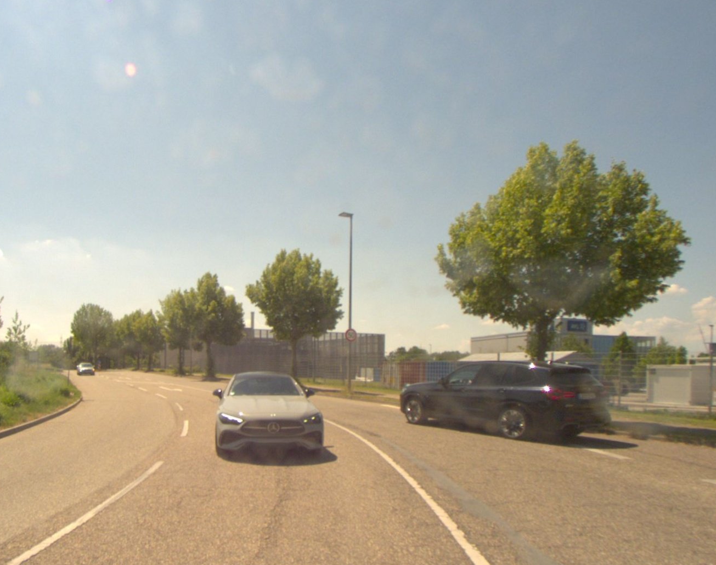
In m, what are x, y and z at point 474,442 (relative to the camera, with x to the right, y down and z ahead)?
(2.37, 3.49, 11.34)

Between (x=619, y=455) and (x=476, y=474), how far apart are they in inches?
153

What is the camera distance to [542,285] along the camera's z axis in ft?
49.5

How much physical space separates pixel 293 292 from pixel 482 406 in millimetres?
16358

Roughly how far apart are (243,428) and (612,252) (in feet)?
35.2

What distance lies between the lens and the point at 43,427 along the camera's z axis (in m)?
11.2

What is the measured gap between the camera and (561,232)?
13.7m

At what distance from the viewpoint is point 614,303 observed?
44.5 feet

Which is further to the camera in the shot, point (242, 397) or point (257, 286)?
point (257, 286)

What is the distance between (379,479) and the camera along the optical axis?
288 inches

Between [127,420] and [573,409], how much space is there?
1102 cm

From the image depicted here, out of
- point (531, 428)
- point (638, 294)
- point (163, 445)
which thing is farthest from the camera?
point (638, 294)

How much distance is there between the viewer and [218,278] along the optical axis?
139 feet

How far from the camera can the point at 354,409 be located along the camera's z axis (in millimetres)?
18294

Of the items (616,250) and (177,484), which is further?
(616,250)

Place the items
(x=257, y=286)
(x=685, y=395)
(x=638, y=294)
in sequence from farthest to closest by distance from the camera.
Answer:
1. (x=685, y=395)
2. (x=257, y=286)
3. (x=638, y=294)

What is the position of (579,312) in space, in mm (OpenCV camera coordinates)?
(5261, 928, 14600)

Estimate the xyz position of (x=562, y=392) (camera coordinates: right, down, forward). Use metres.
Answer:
(3.69, 2.18, 10.66)

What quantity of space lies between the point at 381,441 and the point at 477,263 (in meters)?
7.30

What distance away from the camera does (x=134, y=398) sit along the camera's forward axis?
20672 mm

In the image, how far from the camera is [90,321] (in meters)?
70.7

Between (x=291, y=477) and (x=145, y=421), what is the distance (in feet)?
25.8
